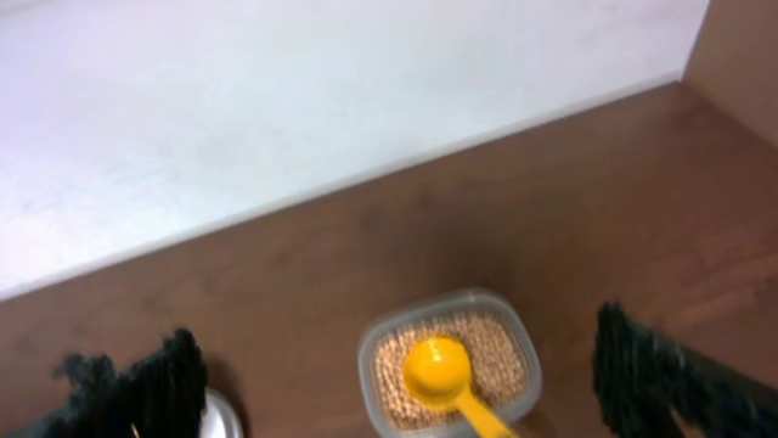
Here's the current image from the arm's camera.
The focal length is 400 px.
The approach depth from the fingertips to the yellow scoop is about 8.5 inches.
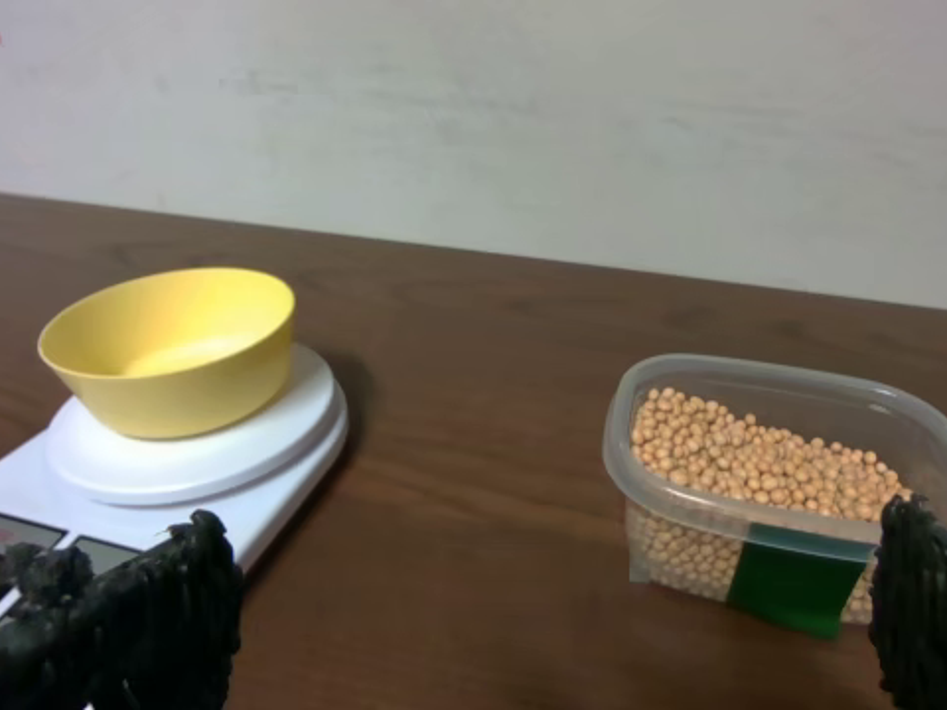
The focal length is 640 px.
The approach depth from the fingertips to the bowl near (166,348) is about 10.5 inches.
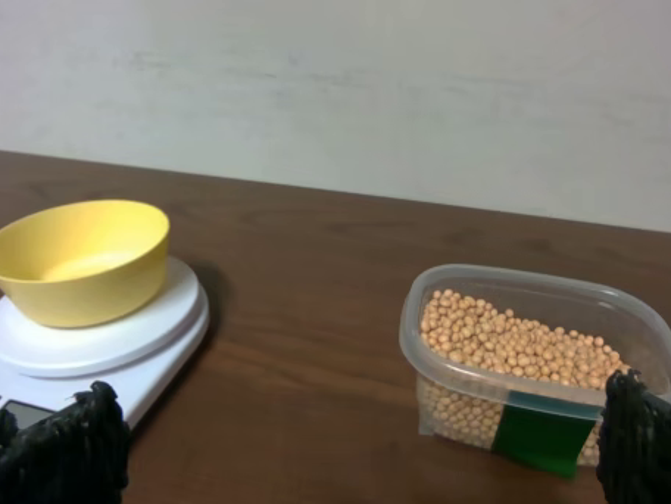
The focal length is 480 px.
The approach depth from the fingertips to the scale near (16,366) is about 6.8 inches.
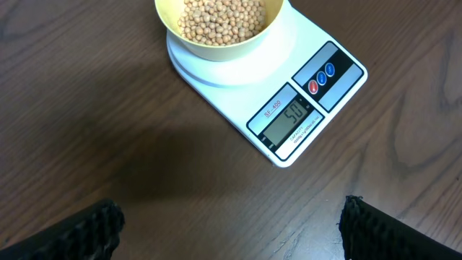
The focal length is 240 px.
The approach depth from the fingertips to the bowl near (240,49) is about 5.8 inches.
